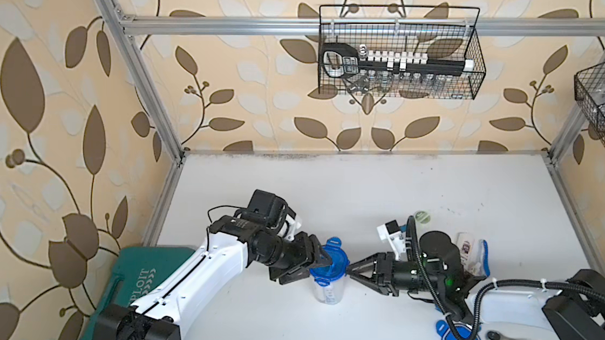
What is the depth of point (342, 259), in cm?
83.6
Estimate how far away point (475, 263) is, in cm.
96.9
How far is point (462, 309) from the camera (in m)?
0.675
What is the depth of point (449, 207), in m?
1.095
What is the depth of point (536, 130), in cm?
119.5
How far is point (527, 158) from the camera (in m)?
1.216
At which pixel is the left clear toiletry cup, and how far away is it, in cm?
(331, 294), 87.1 cm
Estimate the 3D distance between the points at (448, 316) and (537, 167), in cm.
72.1
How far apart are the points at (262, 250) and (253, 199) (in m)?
0.099
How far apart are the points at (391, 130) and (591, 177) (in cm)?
57.8
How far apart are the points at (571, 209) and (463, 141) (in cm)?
36.2
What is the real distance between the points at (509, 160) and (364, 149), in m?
0.446
